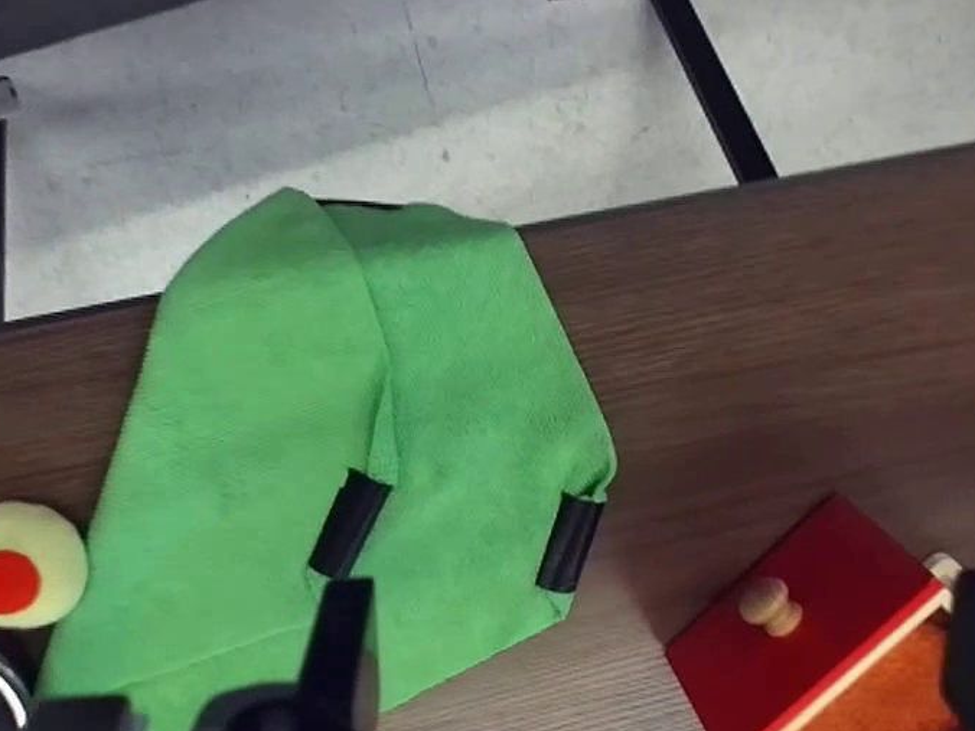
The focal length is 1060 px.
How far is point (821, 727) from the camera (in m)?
0.49
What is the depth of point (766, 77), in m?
1.13
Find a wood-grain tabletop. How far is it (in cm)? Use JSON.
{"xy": [866, 306], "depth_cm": 46.3}
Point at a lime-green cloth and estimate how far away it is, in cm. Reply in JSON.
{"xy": [300, 424], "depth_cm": 44.8}
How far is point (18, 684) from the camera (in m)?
0.46
